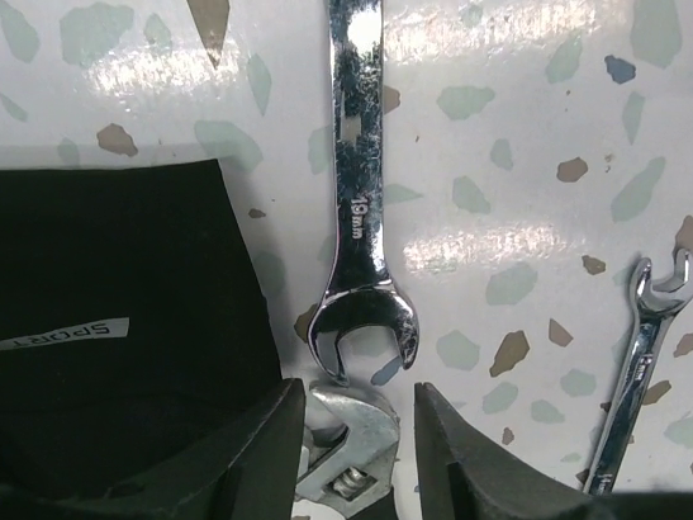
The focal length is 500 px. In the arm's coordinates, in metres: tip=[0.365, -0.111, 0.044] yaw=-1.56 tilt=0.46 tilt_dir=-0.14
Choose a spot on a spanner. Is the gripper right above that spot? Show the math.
Spanner: at (658, 303)
Spot straight below the gripper: (355, 343)
Gap right in the image ≈ 0.110 m
Gap up in the image ≈ 0.014 m
Image right, in the arm's axes = (cos(yaw), sin(yaw)) = (cos(-1.56), sin(-1.56)) = (0.011, -1.000)
Image up, in the arm's axes = (-sin(yaw), cos(yaw)) = (1.000, 0.011)
Move = gap right · image right + gap up · image up = 0.110 · (0.011, -1.000) + 0.014 · (1.000, 0.011) = (0.015, -0.110) m
Target = tip + move = (0.365, -0.111) + (0.015, -0.110) = (0.380, -0.221) m
Length of the move = √(0.015² + (-0.110)²) = 0.111 m
Lined up (within 0.02 m)? 0.111 ≥ 0.02, so no
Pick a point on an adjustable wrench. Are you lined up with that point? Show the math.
Adjustable wrench: at (347, 476)
Spot straight below the gripper: (355, 343)
Gap right in the image ≈ -0.004 m
Gap up in the image ≈ -0.054 m
Image right, in the arm's axes = (cos(yaw), sin(yaw)) = (cos(-1.56), sin(-1.56)) = (0.011, -1.000)
Image up, in the arm's axes = (-sin(yaw), cos(yaw)) = (1.000, 0.011)
Move = gap right · image right + gap up · image up = -0.004 · (0.011, -1.000) + (-0.054) · (1.000, 0.011) = (-0.054, 0.003) m
Target = tip + move = (0.365, -0.111) + (-0.054, 0.003) = (0.311, -0.108) m
Length of the move = √((-0.054)² + 0.003²) = 0.054 m
Lined up (within 0.02 m)? 0.054 ≥ 0.02, so no
